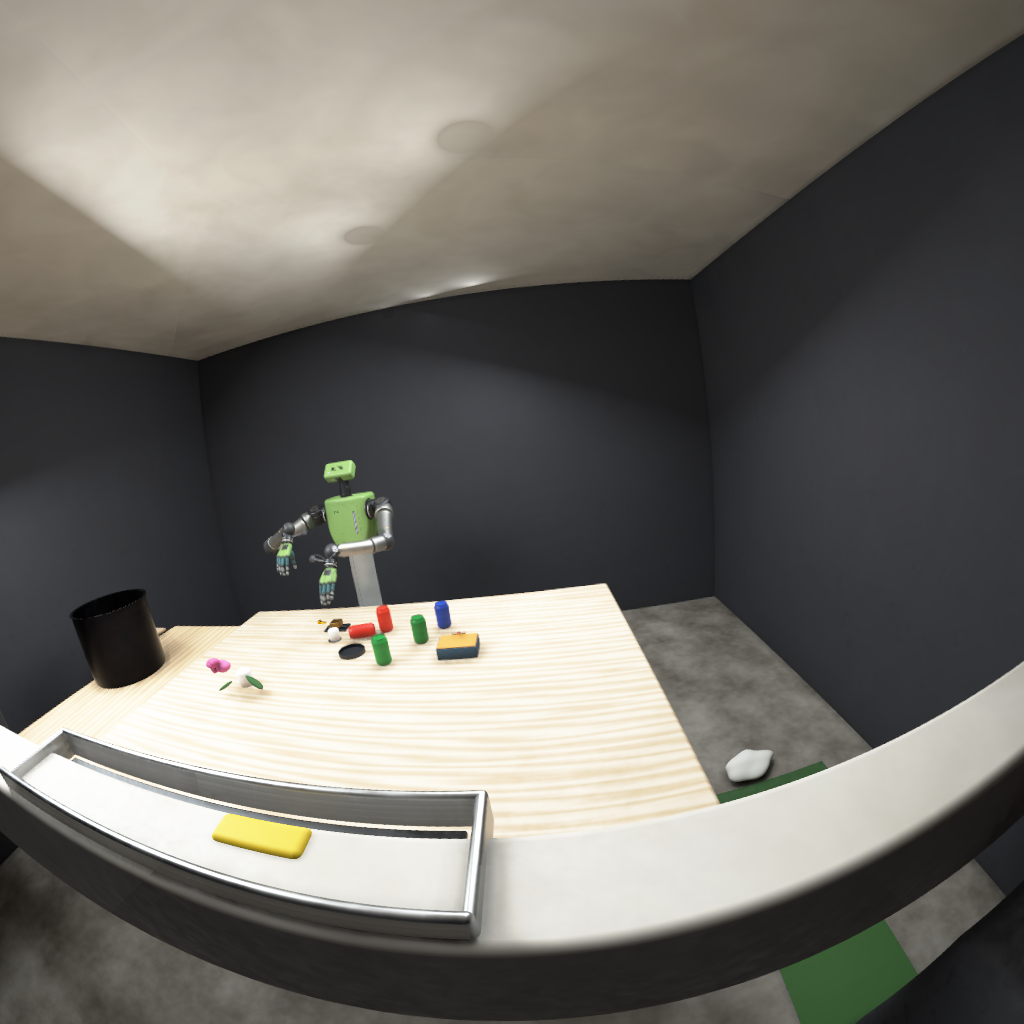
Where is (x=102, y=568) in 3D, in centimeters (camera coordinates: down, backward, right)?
(38.0, -211.9, -275.3)

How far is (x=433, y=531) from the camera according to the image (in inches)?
139.76

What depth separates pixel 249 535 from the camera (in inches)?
141.24

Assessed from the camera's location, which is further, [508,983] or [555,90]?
[555,90]

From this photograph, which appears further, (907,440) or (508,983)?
(907,440)

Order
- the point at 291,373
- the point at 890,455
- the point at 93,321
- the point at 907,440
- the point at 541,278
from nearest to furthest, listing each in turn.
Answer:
1. the point at 907,440
2. the point at 890,455
3. the point at 93,321
4. the point at 541,278
5. the point at 291,373

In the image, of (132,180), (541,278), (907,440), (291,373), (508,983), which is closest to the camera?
(508,983)

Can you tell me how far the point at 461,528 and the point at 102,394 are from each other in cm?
300.4

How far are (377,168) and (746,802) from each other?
2.114 m

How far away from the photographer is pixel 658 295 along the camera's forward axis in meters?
3.170

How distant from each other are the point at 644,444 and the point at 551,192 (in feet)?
6.929

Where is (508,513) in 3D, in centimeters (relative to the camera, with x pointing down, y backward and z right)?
(1.2, -351.4, -2.7)

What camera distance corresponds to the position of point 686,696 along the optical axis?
7.628 feet

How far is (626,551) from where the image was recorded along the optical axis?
355.7 cm

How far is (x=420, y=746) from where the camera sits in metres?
1.152

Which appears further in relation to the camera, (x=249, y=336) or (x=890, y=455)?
(x=249, y=336)

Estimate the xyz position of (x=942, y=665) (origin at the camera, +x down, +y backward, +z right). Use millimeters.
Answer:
(594, -1094, 1665)

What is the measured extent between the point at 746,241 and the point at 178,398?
4.464 meters

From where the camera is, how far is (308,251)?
192.2cm

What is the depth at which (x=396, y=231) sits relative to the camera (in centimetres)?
193.3

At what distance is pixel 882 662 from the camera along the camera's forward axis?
1.479m

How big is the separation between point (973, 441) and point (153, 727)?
10.122 feet

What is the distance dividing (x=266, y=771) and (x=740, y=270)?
3435 mm
